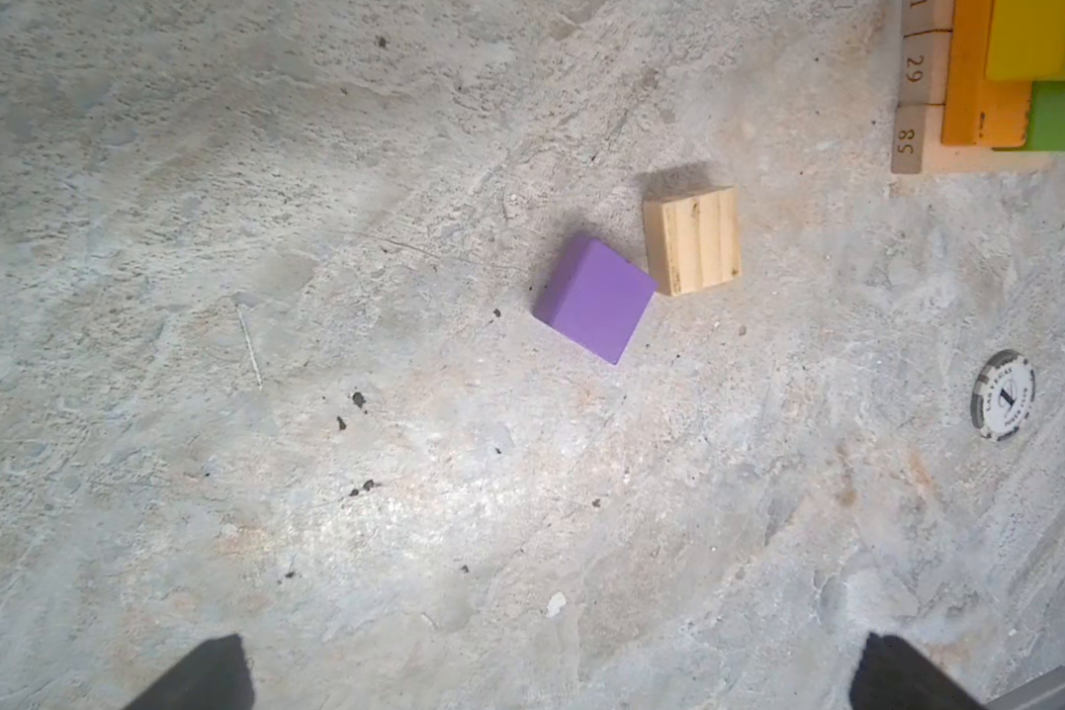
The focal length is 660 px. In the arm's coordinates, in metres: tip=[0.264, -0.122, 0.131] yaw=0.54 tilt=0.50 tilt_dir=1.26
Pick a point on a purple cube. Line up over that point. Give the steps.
Purple cube: pixel (595, 299)
Where the gripper would land: (394, 410)
Offset right in the image: about 0.062 m
Offset up in the image: about 0.031 m
Image right, in the arm's axes = (cos(yaw), sin(yaw)) = (cos(0.54), sin(0.54)) = (0.858, 0.514)
Image up, in the arm's axes = (-sin(yaw), cos(yaw)) = (-0.514, 0.858)
Move = offset right * image right + offset up * image up = 0.062 * (0.858, 0.514) + 0.031 * (-0.514, 0.858) = (0.037, 0.058) m
New position = tip + move = (0.264, -0.122) + (0.037, 0.058) = (0.301, -0.064) m
Length of the move = sqrt(0.037^2 + 0.058^2) = 0.069 m
Lined up before the move (within 0.02 m)? 0.069 >= 0.02, so no
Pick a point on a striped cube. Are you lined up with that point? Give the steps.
Striped cube: pixel (692, 238)
Where the gripper would land: (394, 410)
Offset right in the image: about 0.097 m
Offset up in the image: about 0.048 m
Image right, in the arm's axes = (cos(yaw), sin(yaw)) = (cos(0.54), sin(0.54)) = (0.858, 0.514)
Image up, in the arm's axes = (-sin(yaw), cos(yaw)) = (-0.514, 0.858)
Move = offset right * image right + offset up * image up = 0.097 * (0.858, 0.514) + 0.048 * (-0.514, 0.858) = (0.059, 0.091) m
New position = tip + move = (0.264, -0.122) + (0.059, 0.091) = (0.323, -0.031) m
Length of the move = sqrt(0.059^2 + 0.091^2) = 0.108 m
Lined up (within 0.02 m)? 0.108 >= 0.02, so no
